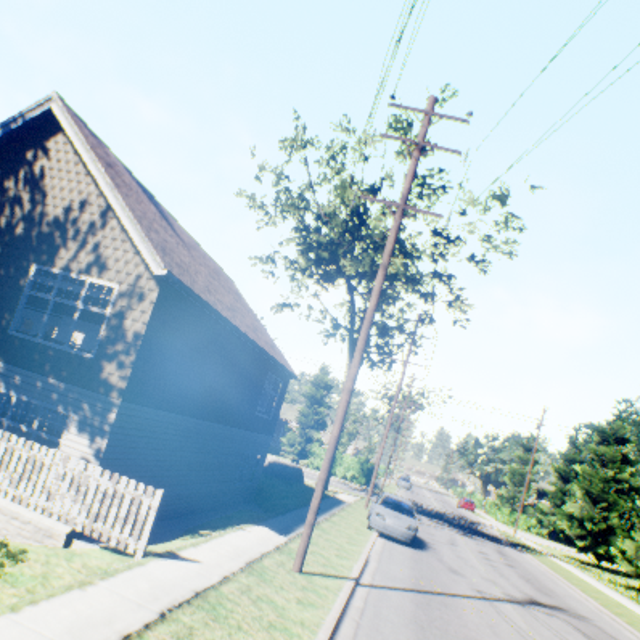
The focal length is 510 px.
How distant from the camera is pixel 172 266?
13702 millimetres

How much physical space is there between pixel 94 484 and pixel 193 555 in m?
2.45

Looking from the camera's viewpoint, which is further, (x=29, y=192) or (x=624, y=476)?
(x=624, y=476)

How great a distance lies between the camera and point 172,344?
14236mm

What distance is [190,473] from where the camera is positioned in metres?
17.4

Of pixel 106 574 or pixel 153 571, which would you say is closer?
pixel 106 574

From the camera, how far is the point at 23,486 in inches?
373

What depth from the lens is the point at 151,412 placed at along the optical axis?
13.9 meters

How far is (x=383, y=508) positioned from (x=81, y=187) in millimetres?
16759

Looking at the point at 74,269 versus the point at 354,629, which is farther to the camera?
the point at 74,269

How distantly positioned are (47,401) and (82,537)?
3595mm

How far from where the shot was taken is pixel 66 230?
13.9 meters

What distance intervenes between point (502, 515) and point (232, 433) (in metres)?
54.7

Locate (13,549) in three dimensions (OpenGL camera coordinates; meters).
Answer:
(-4.89, -3.65, -7.46)

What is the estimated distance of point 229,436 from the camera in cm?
2031

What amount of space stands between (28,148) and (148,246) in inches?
233

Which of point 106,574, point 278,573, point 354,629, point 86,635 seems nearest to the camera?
point 86,635

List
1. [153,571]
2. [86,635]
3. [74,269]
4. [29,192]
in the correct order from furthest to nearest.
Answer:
[29,192] > [74,269] > [153,571] > [86,635]

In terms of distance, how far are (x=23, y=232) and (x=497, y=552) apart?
28858 mm

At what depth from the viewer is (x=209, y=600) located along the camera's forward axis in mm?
7717

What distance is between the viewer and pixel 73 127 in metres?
14.2

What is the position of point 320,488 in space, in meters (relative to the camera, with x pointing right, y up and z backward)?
(-0.03, -3.83, -11.46)

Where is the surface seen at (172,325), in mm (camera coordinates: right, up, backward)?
(-4163, -187, -14012)
